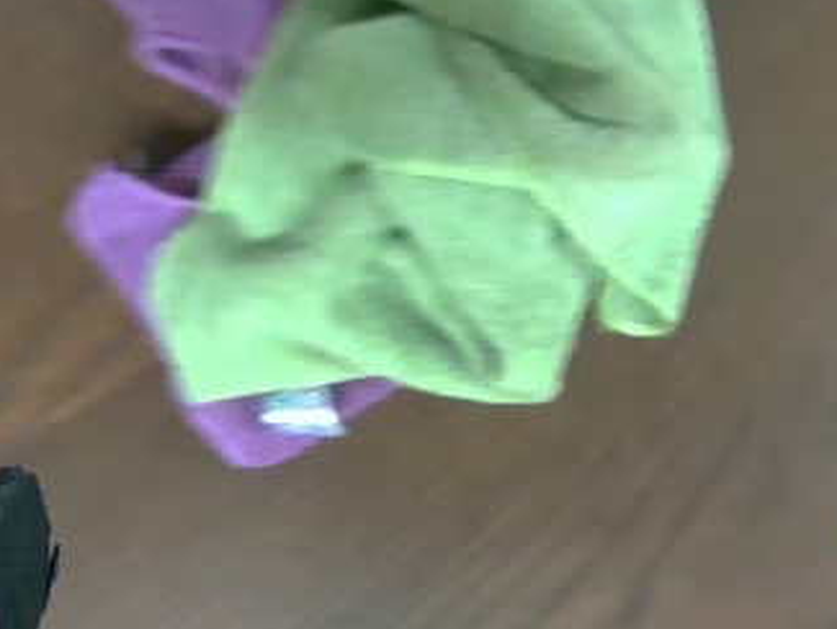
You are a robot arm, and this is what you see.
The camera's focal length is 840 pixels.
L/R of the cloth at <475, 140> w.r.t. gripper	right
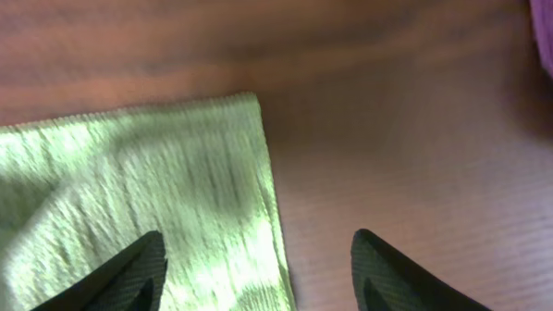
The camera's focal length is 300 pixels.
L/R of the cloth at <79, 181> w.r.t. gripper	left
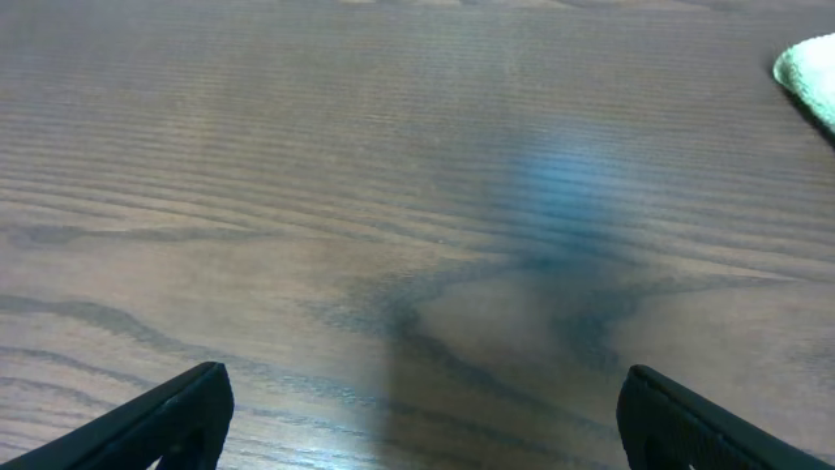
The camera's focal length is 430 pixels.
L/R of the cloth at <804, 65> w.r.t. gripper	right
